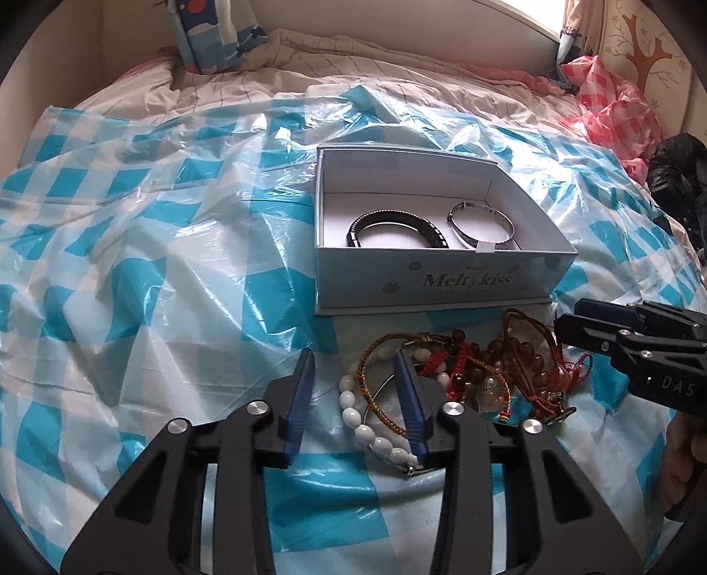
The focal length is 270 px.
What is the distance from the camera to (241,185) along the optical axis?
0.722ft

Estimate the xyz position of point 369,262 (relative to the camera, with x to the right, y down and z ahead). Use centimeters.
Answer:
(0.9, -1.2, 13.3)

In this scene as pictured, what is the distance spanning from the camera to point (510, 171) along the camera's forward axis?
0.300m

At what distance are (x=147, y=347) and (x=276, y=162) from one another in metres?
0.242

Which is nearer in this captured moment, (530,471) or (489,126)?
(530,471)

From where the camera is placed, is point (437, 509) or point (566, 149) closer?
point (437, 509)

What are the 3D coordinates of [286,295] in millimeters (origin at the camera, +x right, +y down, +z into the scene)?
(-38, 4, 155)

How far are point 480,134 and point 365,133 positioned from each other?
186mm

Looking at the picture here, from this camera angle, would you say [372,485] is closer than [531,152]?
Yes

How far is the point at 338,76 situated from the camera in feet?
1.616

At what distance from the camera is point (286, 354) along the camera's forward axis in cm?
12.9

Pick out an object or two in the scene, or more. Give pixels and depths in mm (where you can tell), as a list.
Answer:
- blue-and-white checked plastic sheet [132, 265]: 133 mm
- white bead bracelet [364, 434]
- silver bangle [481, 225]
- red checked plastic bag [609, 97]
- black bracelet [397, 225]
- pale open box [442, 283]: 148 mm

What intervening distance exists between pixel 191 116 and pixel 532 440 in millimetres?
557

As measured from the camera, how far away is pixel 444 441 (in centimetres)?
6.3

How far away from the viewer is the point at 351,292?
0.488ft

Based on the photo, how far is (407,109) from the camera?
15.13 inches

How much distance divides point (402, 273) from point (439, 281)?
0.024 meters

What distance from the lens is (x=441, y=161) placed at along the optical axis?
22.6cm
